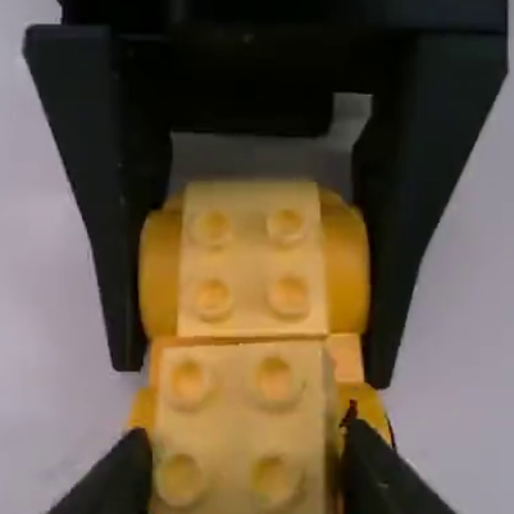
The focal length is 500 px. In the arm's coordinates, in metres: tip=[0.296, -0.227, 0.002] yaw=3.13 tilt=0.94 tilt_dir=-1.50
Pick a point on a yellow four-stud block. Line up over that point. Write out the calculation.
Yellow four-stud block: at (241, 449)
Spot straight below the gripper: (248, 450)
Gap right in the picture ~ 0.000 m
Gap up in the picture ~ -0.001 m
Picture right, in the arm's axes = (cos(yaw), sin(yaw)) = (cos(3.13), sin(3.13)) = (-1.000, 0.012)
Picture up, in the arm's axes = (-sin(yaw), cos(yaw)) = (-0.012, -1.000)
Move = gap right * picture right + gap up * picture up = 0.000 * (-1.000, 0.012) + (-0.001) * (-0.012, -1.000) = (0.000, 0.001) m
Goal = tip + move = (0.296, -0.227) + (0.000, 0.001) = (0.296, -0.226) m
Length of the move = sqrt(0.000**2 + 0.001**2) = 0.001 m
Already lined up (within 0.02 m)? 0.001 < 0.02, so yes
